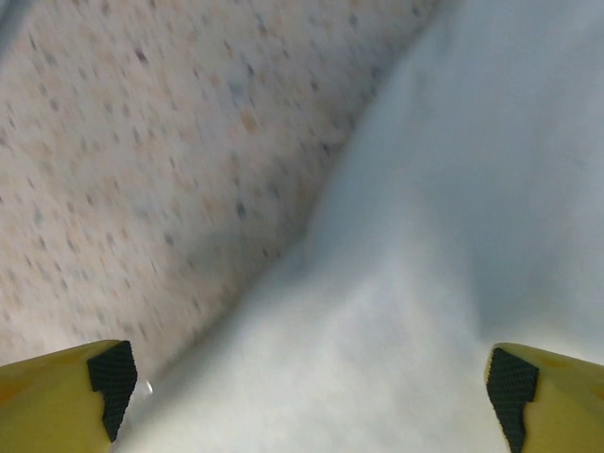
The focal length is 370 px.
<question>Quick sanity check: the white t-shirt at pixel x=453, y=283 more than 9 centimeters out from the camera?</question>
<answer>Yes.</answer>
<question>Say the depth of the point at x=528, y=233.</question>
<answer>11.9 centimeters.</answer>
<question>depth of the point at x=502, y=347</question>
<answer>8.6 centimeters.</answer>
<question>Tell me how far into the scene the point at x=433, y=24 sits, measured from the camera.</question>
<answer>11.2 centimeters.</answer>
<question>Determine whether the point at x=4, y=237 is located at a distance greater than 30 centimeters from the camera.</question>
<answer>No.</answer>
